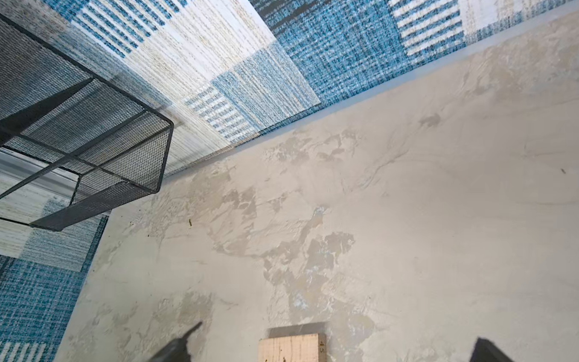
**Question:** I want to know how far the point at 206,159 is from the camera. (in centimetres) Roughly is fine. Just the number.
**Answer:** 59

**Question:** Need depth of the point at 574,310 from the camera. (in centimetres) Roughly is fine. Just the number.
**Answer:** 17

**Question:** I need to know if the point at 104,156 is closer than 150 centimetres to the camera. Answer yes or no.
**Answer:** yes

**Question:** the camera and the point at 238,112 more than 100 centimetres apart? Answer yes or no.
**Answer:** no

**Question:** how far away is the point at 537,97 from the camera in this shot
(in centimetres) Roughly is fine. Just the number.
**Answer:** 25

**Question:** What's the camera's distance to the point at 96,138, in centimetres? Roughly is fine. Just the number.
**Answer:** 55

